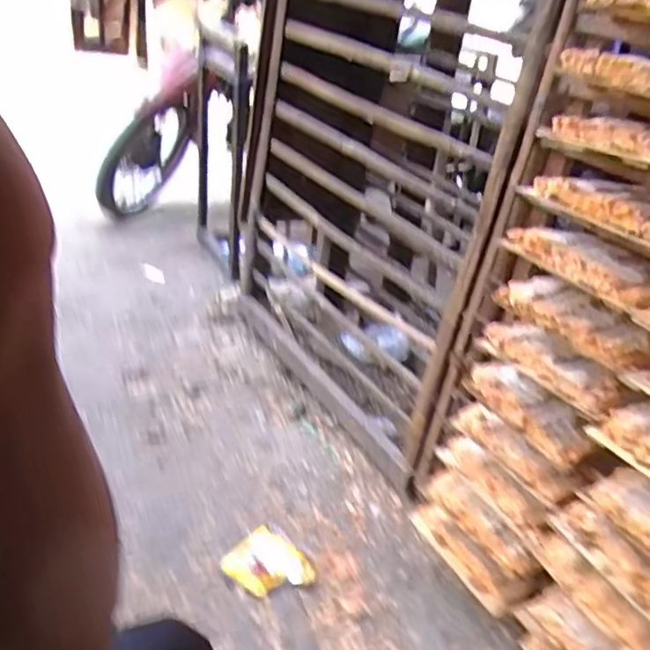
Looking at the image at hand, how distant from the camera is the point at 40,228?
13.8 cm

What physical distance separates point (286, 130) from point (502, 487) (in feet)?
3.657

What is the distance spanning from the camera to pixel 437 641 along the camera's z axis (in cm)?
105.0

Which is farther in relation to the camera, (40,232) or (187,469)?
(187,469)

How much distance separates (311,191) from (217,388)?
1.863ft

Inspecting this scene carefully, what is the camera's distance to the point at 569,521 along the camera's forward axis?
90.7 cm

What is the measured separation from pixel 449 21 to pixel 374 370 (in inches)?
34.87

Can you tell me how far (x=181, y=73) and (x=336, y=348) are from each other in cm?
118.8

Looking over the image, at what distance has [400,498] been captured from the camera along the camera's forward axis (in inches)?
52.12

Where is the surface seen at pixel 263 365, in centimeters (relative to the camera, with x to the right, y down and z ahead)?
(-16.4, 11.0, 167.1)

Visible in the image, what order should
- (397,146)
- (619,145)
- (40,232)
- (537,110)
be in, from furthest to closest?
1. (397,146)
2. (537,110)
3. (619,145)
4. (40,232)

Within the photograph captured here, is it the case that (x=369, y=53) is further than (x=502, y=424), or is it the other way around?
(x=369, y=53)

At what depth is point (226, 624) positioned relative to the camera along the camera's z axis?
99.2 cm

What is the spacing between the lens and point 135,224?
8.081 feet

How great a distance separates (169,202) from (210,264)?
1.769 ft

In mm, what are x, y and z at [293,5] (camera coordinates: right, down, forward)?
(-69, -705, 1377)

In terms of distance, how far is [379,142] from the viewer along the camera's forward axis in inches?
68.03

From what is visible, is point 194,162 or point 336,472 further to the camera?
point 194,162

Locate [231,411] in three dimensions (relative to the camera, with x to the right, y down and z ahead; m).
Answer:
(-0.226, 0.209, 1.500)

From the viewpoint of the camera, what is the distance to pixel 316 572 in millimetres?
1129

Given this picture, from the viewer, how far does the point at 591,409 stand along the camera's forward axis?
2.847 ft

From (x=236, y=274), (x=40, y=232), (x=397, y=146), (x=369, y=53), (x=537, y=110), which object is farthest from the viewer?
(x=236, y=274)

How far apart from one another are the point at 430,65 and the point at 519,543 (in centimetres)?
125.8
